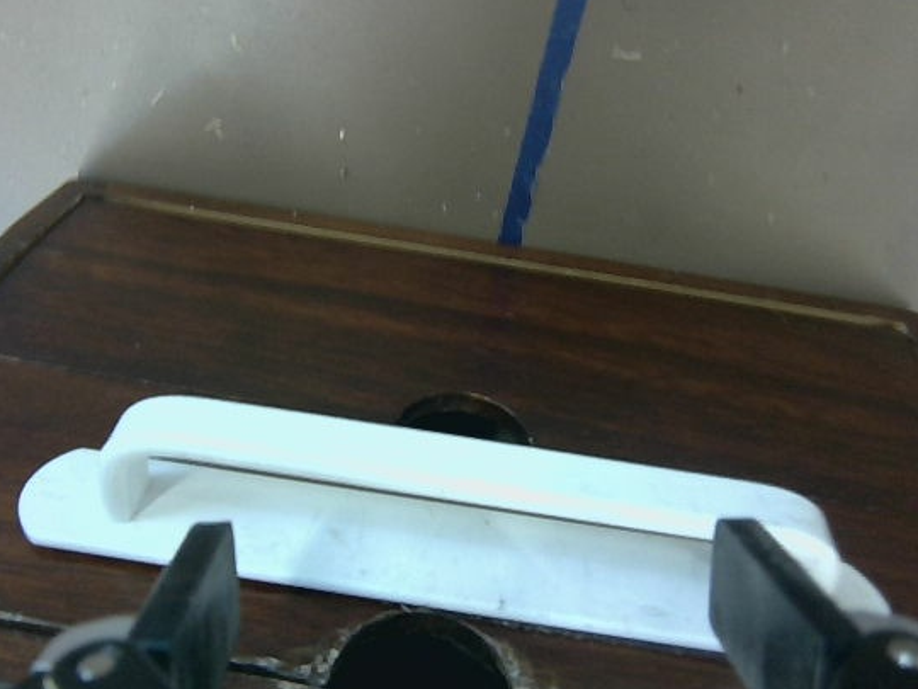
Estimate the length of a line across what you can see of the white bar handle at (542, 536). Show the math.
Actual span ≈ 20.8 cm
Endpoints: (54, 459), (878, 590)
Apparent span = √((878 − 54)² + (590 − 459)²) = 834 px
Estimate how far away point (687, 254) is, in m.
0.31
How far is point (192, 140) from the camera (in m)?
0.31
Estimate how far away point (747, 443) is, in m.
0.24
